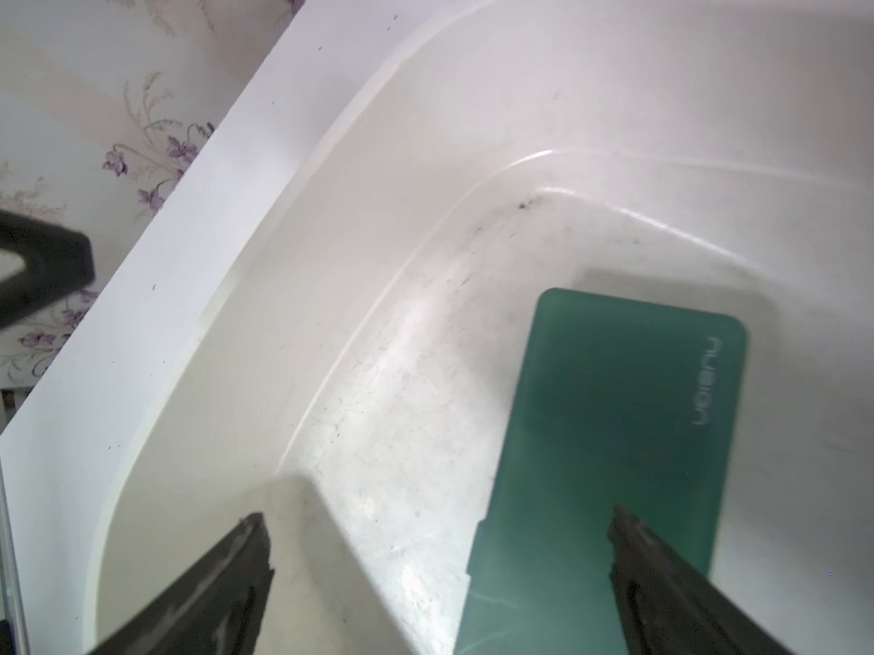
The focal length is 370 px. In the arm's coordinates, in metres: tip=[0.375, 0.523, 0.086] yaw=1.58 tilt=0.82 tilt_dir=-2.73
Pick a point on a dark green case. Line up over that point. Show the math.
Dark green case: pixel (614, 424)
Spot straight below the gripper: (490, 509)
Error right in the picture: about 0.044 m
Error up in the picture: about 0.029 m
Picture right, in the arm's axes = (cos(yaw), sin(yaw)) = (cos(1.58), sin(1.58)) = (-0.009, 1.000)
Picture up, in the arm's axes = (-sin(yaw), cos(yaw)) = (-1.000, -0.009)
Move = error right * picture right + error up * picture up = 0.044 * (-0.009, 1.000) + 0.029 * (-1.000, -0.009) = (-0.029, 0.044) m
New position = tip + move = (0.375, 0.523) + (-0.029, 0.044) = (0.346, 0.567) m
Length of the move = sqrt((-0.029)^2 + 0.044^2) = 0.053 m
Lined up already (within 0.02 m)? 0.053 >= 0.02, so no
